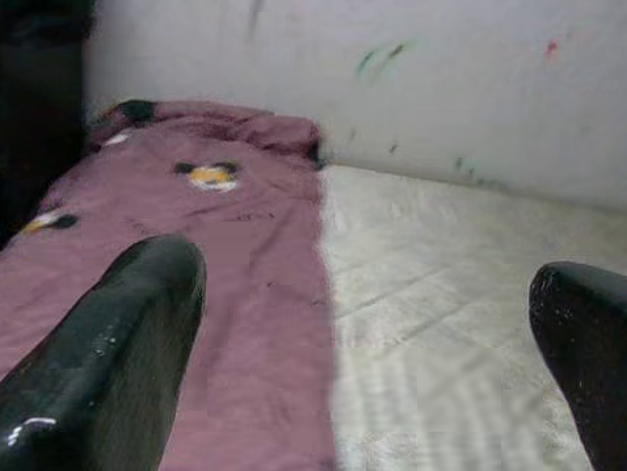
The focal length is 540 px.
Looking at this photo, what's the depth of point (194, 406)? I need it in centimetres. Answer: 57 cm.
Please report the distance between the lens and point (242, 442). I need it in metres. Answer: 0.54 m.
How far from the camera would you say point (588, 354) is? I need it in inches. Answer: 3 in.
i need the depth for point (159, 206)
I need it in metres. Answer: 0.98 m.
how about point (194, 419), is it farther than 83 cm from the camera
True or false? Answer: False.
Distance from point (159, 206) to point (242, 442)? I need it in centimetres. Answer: 55 cm.
